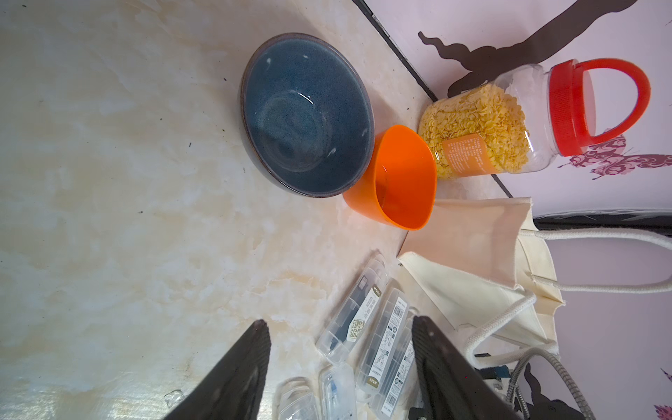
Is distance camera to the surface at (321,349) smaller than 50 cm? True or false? True.
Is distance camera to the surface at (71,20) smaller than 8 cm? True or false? False.
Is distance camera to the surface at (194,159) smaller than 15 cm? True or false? False.
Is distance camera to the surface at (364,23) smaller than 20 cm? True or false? False.
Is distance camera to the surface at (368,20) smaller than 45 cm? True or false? True.
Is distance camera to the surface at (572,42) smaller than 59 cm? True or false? True.
